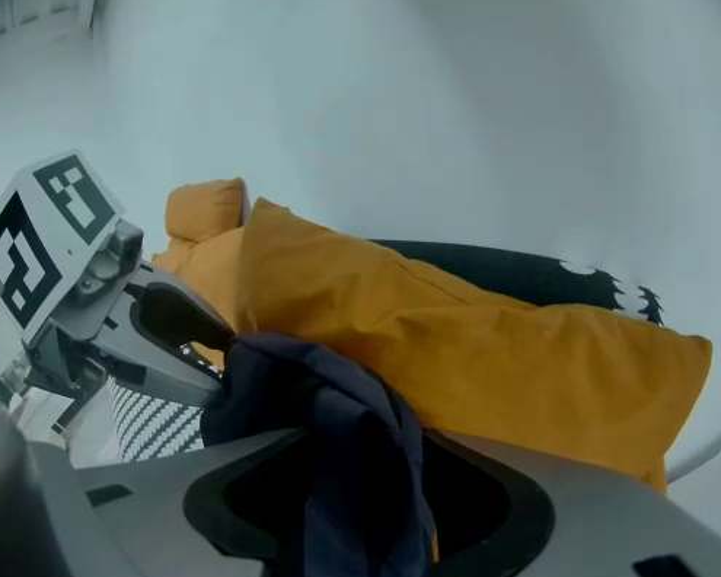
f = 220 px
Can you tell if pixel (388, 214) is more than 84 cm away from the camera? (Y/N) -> N
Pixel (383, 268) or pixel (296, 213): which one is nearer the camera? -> pixel (383, 268)
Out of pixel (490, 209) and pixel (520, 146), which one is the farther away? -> pixel (490, 209)
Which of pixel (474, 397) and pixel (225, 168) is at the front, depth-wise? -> pixel (474, 397)
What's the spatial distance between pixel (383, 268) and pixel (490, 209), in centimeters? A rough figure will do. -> 18
